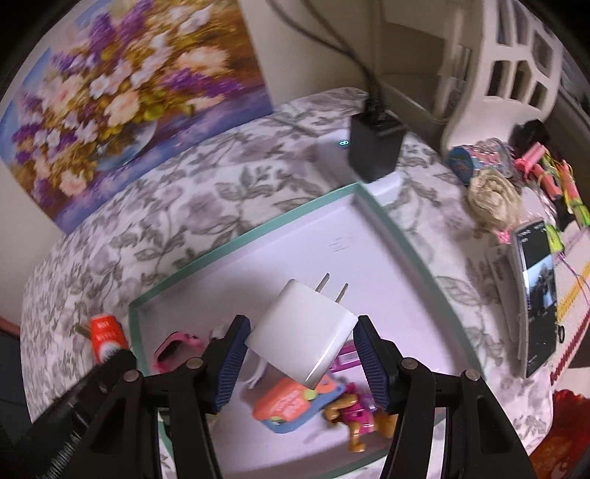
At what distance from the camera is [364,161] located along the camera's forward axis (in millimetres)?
201

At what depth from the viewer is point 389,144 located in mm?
172

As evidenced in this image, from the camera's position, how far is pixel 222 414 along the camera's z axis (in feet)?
0.565

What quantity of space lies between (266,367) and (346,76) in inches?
21.51

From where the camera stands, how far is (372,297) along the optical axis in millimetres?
201

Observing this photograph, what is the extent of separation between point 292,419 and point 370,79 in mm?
271

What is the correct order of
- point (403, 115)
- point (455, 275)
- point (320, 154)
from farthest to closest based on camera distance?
point (403, 115), point (320, 154), point (455, 275)

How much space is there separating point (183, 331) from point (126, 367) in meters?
0.120

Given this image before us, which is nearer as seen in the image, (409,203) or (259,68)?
(409,203)

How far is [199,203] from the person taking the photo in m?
0.283

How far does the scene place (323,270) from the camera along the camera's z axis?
0.717 feet

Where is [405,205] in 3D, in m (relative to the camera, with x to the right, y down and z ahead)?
(0.123, -0.063, 0.237)

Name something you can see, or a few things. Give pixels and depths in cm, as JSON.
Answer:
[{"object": "tray", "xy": [238, 243], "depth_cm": 21.8}, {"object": "white charger", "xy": [305, 330], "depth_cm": 9.6}]

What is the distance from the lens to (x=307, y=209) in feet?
0.732

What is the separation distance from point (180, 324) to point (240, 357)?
6.27 inches

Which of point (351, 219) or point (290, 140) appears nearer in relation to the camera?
point (351, 219)

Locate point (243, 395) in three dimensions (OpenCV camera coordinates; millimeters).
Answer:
(-52, 126, 179)

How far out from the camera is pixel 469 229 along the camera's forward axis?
0.212 meters
